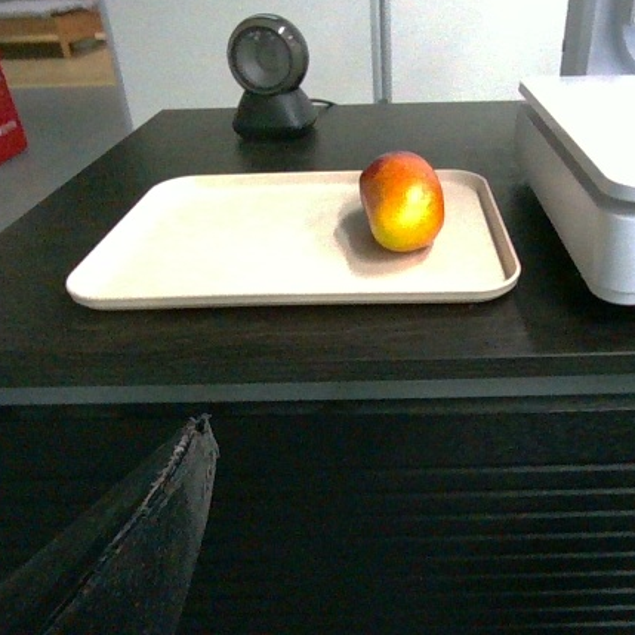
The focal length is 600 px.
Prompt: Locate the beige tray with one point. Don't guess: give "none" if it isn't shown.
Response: x=207, y=243

